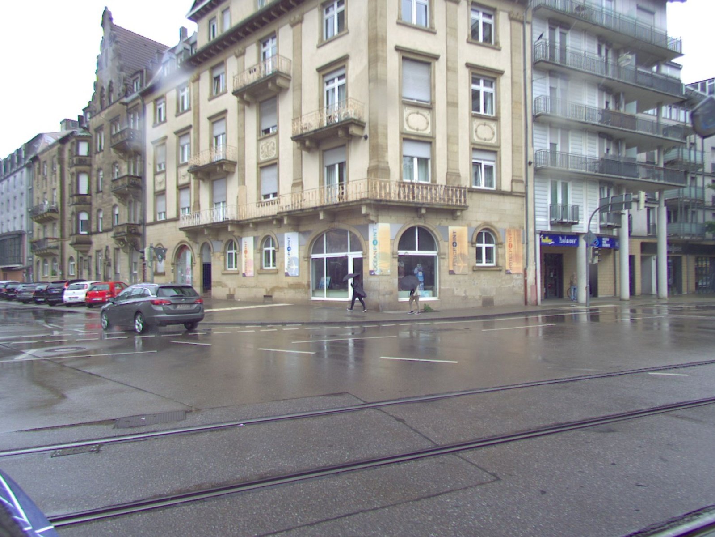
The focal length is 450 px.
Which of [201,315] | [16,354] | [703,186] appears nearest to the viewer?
[16,354]

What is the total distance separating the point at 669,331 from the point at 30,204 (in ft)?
226

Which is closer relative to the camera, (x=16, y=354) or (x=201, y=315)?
(x=16, y=354)

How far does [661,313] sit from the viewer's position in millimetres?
28434

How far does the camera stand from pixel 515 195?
886 inches

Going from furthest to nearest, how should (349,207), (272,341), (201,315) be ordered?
(272,341)
(349,207)
(201,315)

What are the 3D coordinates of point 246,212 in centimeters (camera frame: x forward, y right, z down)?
(2570, -640, -312)

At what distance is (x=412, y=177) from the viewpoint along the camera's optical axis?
820 inches

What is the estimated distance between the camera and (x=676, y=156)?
33486mm

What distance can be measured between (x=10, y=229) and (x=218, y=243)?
5270cm

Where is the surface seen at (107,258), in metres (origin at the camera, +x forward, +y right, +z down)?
(39.79, -22.11, -0.86)

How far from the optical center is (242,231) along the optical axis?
26.0m

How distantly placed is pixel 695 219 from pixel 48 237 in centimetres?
6329

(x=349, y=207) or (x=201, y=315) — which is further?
(x=349, y=207)

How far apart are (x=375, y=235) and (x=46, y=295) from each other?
23.4 metres

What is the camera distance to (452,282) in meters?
20.9

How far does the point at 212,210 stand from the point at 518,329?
19543 mm

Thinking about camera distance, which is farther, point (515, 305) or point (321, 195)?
point (515, 305)

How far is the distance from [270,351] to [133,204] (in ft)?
65.9

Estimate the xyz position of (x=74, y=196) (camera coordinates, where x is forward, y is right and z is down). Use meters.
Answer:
(41.93, -26.39, -6.51)

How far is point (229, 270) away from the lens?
27.4 m

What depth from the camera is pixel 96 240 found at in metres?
41.1

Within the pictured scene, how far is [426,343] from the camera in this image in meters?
20.4
